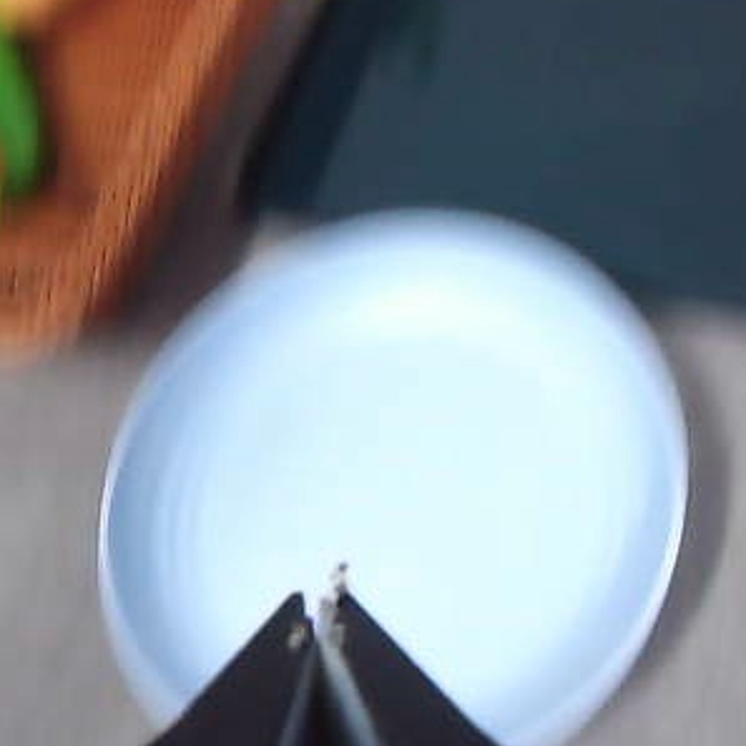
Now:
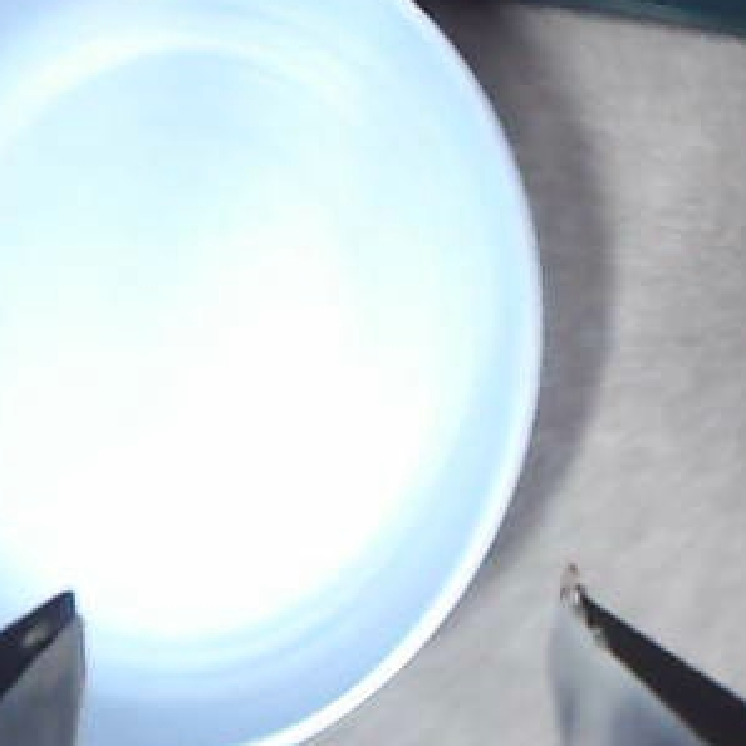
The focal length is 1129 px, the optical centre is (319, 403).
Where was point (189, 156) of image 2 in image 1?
[424, 386]
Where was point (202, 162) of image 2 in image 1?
[433, 389]
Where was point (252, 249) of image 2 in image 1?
[465, 448]
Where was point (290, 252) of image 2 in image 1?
[493, 451]
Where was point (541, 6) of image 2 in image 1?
[681, 308]
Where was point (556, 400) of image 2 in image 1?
[689, 561]
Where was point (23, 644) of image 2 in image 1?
on the gripper
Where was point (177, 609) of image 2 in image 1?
hidden
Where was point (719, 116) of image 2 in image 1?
out of view
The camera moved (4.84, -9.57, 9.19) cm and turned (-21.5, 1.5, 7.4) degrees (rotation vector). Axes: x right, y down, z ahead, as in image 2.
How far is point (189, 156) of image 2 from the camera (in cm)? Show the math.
Match in image 1: (424, 386)
Lens distortion: small
With the camera's turn undone = (424, 386) rotated by (21.5, -1.5, -7.4) degrees = (369, -73)
Disparity in y = -73 - 156 = -229 px
Pixels from centre = -73 - 403 = -476 px
Depth = (focal length × move down - pixels from centre × move ahead) / disparity = (1129 × (-9.57) - (-476) × 9.19) / (-229) = (-10804.53 - (-4374.44)) / (-229) = -6430.09 / (-229) = 28.1 cm
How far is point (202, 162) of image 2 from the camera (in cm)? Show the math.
Match in image 1: (433, 389)
Lens distortion: small
With the camera's turn undone = (433, 389) rotated by (21.5, -1.5, -7.4) degrees = (379, -71)
Disparity in y = -71 - 162 = -233 px
Pixels from centre = -71 - 403 = -474 px
Depth = (focal length × move down - pixels from centre × move ahead) / disparity = (1129 × (-9.57) - (-474) × 9.19) / (-233) = (-10804.53 - (-4356.06)) / (-233) = -6448.47 / (-233) = 27.7 cm
